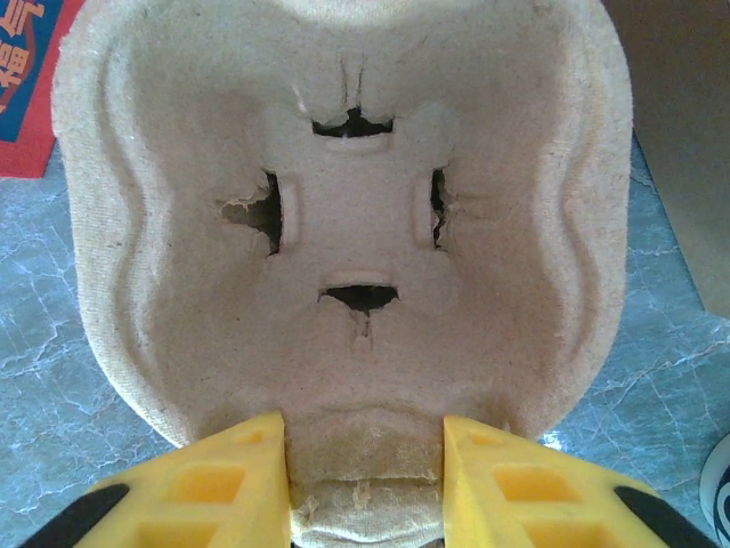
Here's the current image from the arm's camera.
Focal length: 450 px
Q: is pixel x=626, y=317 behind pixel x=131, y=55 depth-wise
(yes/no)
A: yes
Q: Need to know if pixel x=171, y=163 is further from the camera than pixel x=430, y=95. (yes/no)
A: no
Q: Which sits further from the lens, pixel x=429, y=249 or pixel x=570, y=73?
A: pixel x=429, y=249
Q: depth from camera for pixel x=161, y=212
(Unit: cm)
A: 8.4
